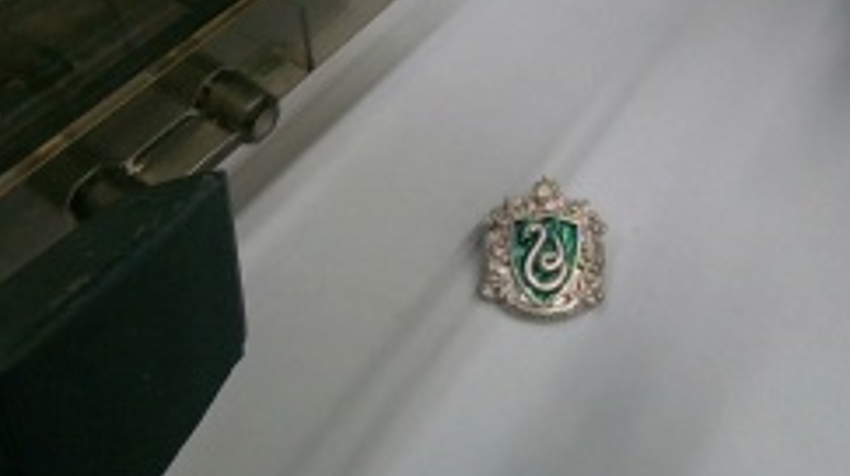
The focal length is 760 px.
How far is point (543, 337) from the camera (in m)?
0.204
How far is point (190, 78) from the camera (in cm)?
12.3
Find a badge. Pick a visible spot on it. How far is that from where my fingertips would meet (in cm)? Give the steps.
Where the fingertips would meet: at (607, 197), depth ≈ 11.4 cm
Badge: at (547, 246), depth ≈ 20.9 cm
Forward = object depth - fingertip depth = 20.9 - 11.4 = 9.5 cm
Right of the fingertips ≈ -0.8 cm
Down from the fingertips ≈ 2.0 cm
Total distance = √(forward² + right² + down²) = √(9.5² + (-0.8)² + 2.0²) = 9.7 cm
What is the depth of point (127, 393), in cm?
6.8
